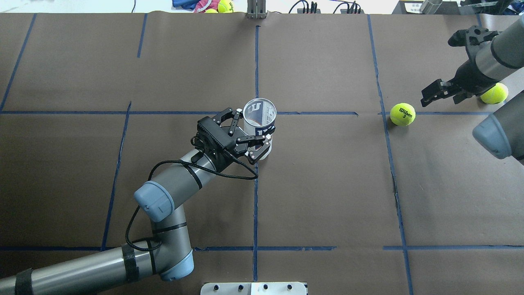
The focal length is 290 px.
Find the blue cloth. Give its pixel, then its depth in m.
(190, 4), 1.173 m
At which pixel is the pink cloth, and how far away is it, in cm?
(200, 5), 116.7 cm
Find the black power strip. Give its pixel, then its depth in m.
(301, 7), 1.143 m
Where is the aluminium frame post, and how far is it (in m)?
(256, 9), 0.991 m
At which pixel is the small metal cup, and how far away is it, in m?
(427, 5), 1.074 m
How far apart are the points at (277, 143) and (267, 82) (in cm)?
21.6
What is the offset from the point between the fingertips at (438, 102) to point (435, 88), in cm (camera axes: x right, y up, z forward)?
-6.3, 1.8, -9.2
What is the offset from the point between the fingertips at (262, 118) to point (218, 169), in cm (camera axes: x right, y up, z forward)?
-9.0, -11.6, -9.7
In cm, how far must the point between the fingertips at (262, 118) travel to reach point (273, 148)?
18.4
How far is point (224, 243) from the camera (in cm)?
76.0
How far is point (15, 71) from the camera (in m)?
0.935
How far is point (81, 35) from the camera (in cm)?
99.2
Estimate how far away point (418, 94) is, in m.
0.927
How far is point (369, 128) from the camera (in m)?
0.884
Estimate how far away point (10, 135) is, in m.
0.858
